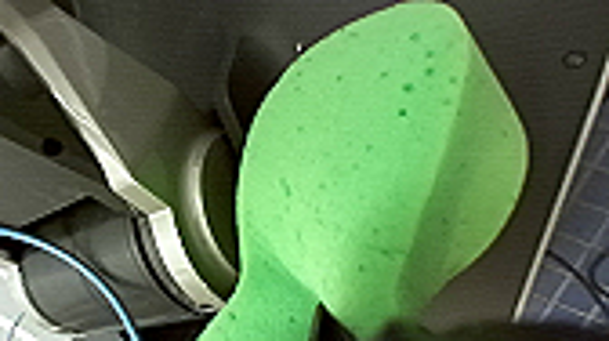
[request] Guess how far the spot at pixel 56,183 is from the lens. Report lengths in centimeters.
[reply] 15.0
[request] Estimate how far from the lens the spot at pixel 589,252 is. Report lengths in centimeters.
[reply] 49.8
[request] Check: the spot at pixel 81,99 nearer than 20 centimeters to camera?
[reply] yes
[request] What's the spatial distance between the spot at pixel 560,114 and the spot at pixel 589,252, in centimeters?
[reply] 48.6
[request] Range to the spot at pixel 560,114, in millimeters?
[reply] 170
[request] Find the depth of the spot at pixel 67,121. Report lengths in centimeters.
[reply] 14.5
